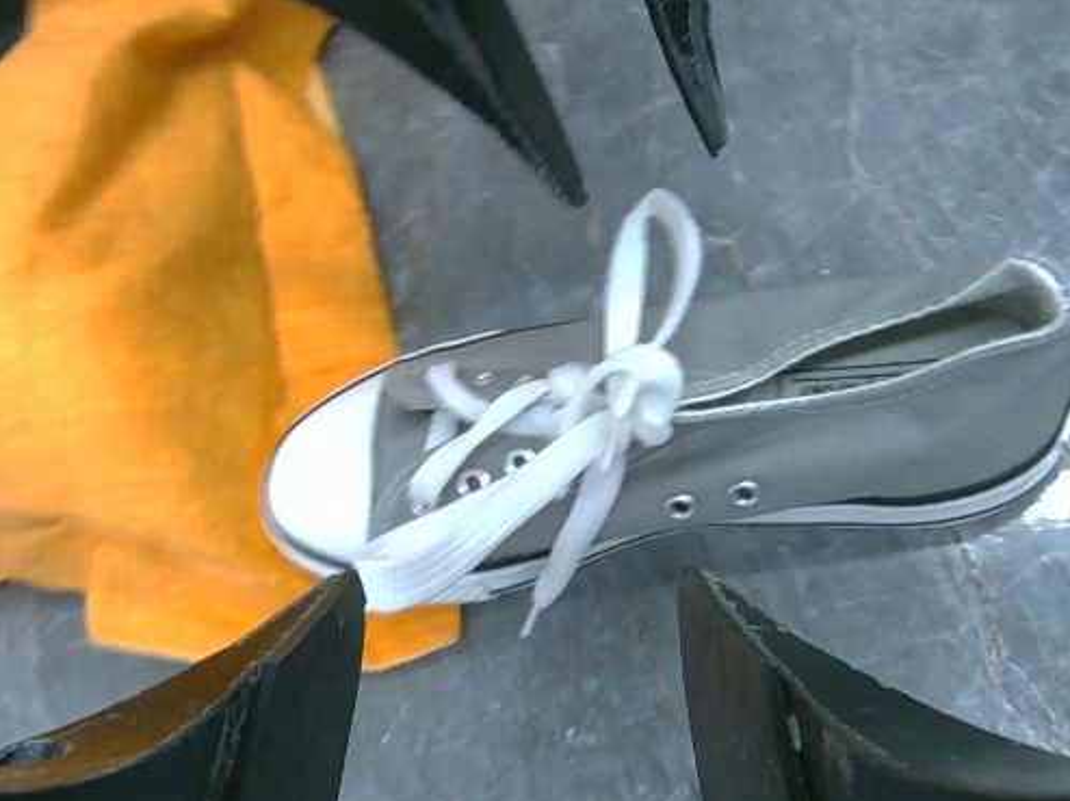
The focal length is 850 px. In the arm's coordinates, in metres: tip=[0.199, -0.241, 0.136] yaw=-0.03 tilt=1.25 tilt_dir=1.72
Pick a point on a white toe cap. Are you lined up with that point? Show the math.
White toe cap: pixel (317, 494)
Going straight down, the gripper lands at: (723, 663)
Gap right in the picture ≈ -0.119 m
Gap up in the picture ≈ 0.056 m
Picture right, in the arm's axes = (cos(yaw), sin(yaw)) = (cos(-0.03), sin(-0.03)) = (1.000, -0.030)
Picture up, in the arm's axes = (-sin(yaw), cos(yaw)) = (0.030, 1.000)
Move = gap right · picture right + gap up · picture up = -0.119 · (1.000, -0.030) + 0.056 · (0.030, 1.000) = (-0.117, 0.060) m
Target = tip + move = (0.199, -0.241) + (-0.117, 0.060) = (0.082, -0.181) m
Distance to move = √((-0.117)² + 0.060²) = 0.131 m
Lined up (within 0.02 m)? 0.131 ≥ 0.02, so no
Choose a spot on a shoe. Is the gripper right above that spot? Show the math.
Shoe: pixel (785, 427)
Going straight down, the gripper lands at: (723, 663)
Gap right in the picture ≈ 0.035 m
Gap up in the picture ≈ 0.050 m
Picture right, in the arm's axes = (cos(yaw), sin(yaw)) = (cos(-0.03), sin(-0.03)) = (1.000, -0.030)
Picture up, in the arm's axes = (-sin(yaw), cos(yaw)) = (0.030, 1.000)
Move = gap right · picture right + gap up · picture up = 0.035 · (1.000, -0.030) + 0.050 · (0.030, 1.000) = (0.037, 0.049) m
Target = tip + move = (0.199, -0.241) + (0.037, 0.049) = (0.236, -0.192) m
Distance to move = √(0.037² + 0.049²) = 0.061 m
Lined up (within 0.02 m)? 0.061 ≥ 0.02, so no
